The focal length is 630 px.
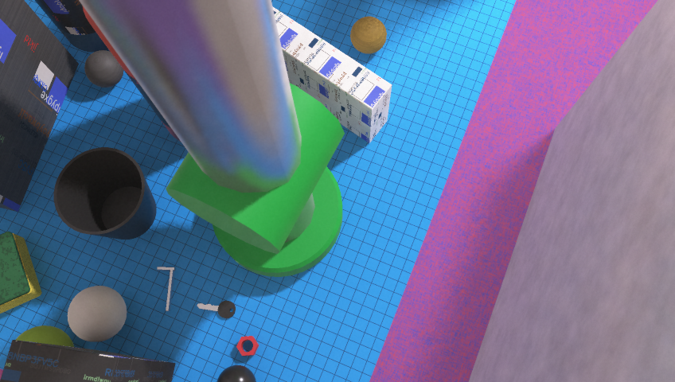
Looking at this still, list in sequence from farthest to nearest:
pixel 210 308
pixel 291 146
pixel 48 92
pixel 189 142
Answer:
1. pixel 48 92
2. pixel 210 308
3. pixel 291 146
4. pixel 189 142

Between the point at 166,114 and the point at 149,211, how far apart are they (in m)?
0.328

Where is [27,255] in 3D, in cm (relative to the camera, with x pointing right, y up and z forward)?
(-33.8, -7.0, 68.3)

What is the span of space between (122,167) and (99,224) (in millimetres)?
72

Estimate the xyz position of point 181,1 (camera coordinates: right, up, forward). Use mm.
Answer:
(-60, 73, 243)

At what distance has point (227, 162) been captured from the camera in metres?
0.410

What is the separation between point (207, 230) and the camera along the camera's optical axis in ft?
2.280

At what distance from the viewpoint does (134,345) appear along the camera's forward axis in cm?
66.0

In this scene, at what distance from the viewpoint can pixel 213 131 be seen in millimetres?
361

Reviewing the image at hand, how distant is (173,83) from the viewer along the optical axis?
30.3 cm

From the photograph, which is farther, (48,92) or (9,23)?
(48,92)

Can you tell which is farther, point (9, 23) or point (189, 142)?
point (9, 23)

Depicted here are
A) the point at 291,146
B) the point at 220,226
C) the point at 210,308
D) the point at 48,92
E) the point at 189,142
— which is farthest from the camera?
the point at 48,92

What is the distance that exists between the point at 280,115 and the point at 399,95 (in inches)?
14.36

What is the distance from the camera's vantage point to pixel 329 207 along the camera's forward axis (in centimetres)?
66.3

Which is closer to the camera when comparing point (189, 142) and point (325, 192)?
point (189, 142)

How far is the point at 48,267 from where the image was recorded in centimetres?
68.7

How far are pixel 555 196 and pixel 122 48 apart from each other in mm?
1106

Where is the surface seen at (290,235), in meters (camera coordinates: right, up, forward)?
(-0.048, -0.046, 0.636)

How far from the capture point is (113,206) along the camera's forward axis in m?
0.701

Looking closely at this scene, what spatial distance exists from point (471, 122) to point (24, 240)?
45.44 inches

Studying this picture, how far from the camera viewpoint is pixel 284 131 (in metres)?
0.419

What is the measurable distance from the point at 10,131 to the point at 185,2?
50.3 cm
